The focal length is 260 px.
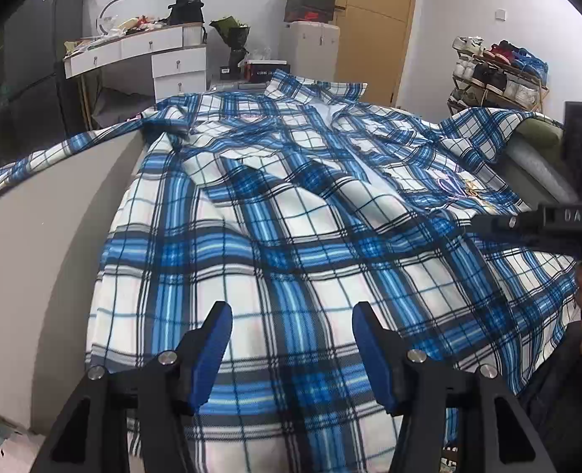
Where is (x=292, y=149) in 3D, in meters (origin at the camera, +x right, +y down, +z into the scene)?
(0.002, -0.107, 0.306)

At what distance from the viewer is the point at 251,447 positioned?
87 millimetres

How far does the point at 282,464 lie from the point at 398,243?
0.558ft

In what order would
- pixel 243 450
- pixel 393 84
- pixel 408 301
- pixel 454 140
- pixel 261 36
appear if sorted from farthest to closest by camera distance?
pixel 393 84, pixel 261 36, pixel 454 140, pixel 408 301, pixel 243 450

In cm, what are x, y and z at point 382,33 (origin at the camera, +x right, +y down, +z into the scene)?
(80.4, -181.0, 167.0)

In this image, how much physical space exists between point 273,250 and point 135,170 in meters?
0.18

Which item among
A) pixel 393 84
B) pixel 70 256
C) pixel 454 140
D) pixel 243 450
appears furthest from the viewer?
pixel 393 84

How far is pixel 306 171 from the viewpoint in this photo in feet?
0.80

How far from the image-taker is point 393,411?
0.199 ft

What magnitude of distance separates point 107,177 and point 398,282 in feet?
0.81

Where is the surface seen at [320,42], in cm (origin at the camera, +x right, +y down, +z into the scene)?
(18.8, -123.2, 129.3)

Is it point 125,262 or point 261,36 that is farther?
point 261,36

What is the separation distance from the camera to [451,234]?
0.570ft

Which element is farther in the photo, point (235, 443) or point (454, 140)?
point (454, 140)

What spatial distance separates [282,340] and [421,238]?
0.13 m

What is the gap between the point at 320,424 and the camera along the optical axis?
98 mm

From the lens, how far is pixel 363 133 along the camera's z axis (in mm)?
395

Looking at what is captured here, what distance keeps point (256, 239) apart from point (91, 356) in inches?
5.35

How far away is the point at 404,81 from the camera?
2.08 m

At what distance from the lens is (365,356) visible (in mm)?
91

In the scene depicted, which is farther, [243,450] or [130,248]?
[130,248]

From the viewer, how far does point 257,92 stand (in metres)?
0.52

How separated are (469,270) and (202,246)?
192 millimetres
